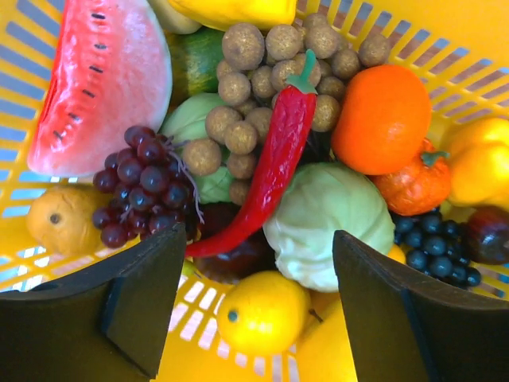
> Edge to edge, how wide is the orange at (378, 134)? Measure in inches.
2.2 in
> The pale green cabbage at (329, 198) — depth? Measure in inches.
8.2 in
